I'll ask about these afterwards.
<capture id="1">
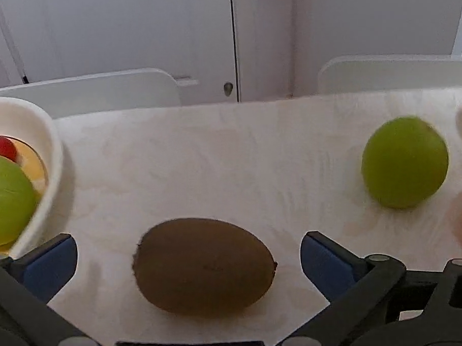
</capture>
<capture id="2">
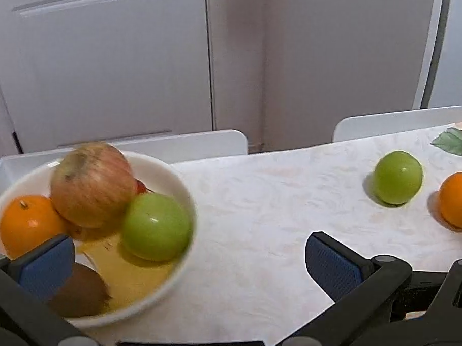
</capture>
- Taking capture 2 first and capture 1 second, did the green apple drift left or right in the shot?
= right
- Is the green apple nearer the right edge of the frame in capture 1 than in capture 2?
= yes
